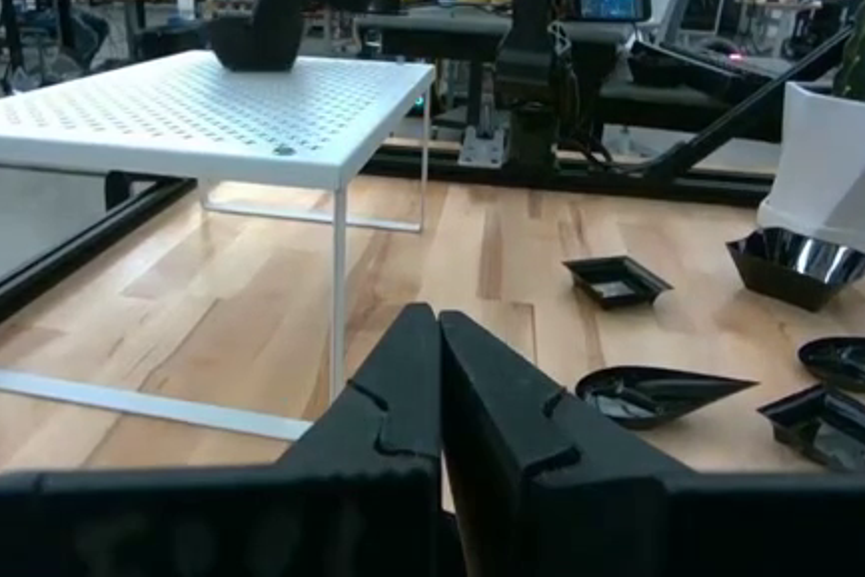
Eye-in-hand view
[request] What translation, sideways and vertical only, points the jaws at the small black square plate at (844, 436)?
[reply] 247mm to the right and 180mm down, roughly.
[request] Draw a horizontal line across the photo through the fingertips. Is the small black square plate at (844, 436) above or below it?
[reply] In the photo, the small black square plate at (844, 436) is below the fingertips.
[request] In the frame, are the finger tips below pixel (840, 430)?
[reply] No.
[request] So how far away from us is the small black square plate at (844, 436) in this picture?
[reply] Close to 360mm.
